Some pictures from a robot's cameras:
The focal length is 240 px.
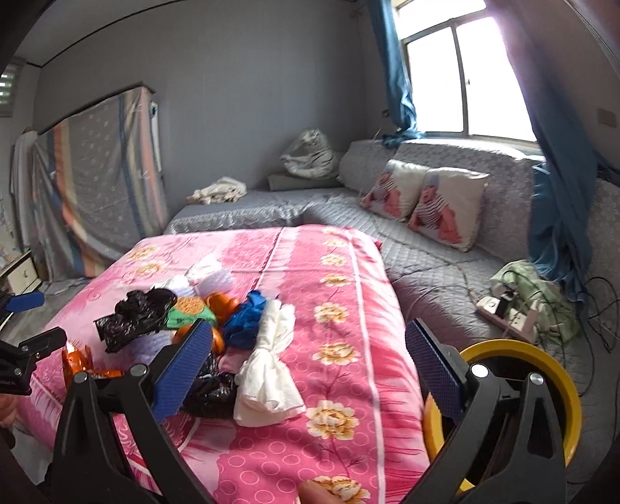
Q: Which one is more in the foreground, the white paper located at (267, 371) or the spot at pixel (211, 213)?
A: The white paper located at (267, 371)
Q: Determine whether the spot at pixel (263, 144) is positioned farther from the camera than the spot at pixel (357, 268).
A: Yes
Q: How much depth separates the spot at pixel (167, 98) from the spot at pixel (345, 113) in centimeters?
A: 61 cm
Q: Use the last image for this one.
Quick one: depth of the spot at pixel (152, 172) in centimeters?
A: 164 cm
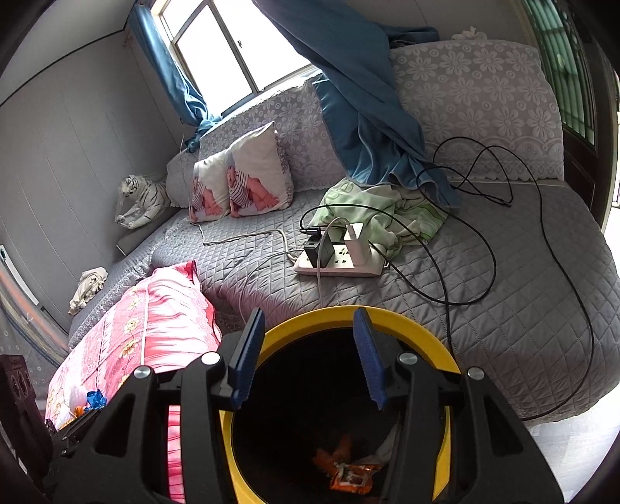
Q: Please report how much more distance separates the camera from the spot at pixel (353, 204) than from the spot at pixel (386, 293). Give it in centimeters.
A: 15 cm
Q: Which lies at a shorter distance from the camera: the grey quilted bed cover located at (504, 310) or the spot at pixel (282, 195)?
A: The grey quilted bed cover located at (504, 310)
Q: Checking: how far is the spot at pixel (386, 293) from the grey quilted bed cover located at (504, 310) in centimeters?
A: 21 cm
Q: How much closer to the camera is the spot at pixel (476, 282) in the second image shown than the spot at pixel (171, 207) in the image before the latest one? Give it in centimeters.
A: 187 cm
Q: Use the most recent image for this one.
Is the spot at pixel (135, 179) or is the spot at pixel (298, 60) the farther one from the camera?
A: The spot at pixel (135, 179)
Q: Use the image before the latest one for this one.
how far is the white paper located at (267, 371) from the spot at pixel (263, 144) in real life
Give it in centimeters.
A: 244 cm
